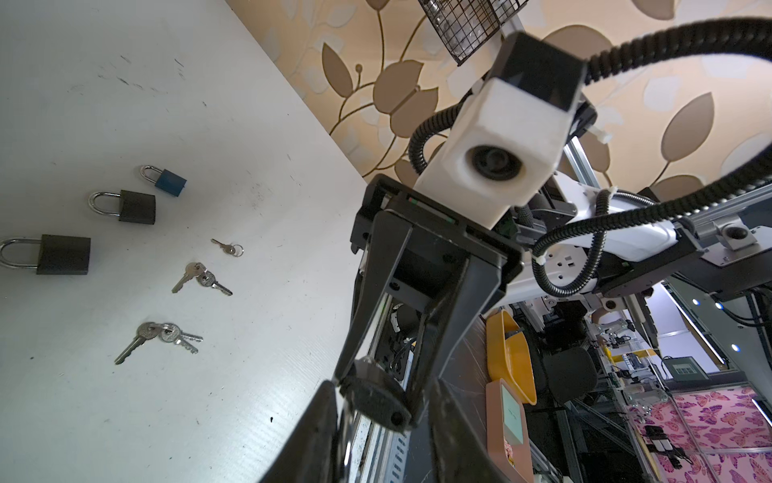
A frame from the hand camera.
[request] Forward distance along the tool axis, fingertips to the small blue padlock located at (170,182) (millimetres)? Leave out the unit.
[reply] 258
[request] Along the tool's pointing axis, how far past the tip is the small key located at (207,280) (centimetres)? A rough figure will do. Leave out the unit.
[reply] 20
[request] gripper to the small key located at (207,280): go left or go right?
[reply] left
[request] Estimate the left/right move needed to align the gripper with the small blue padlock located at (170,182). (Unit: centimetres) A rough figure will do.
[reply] left: 25
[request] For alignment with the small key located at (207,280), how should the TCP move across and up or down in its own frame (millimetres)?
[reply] left: 206, down: 93
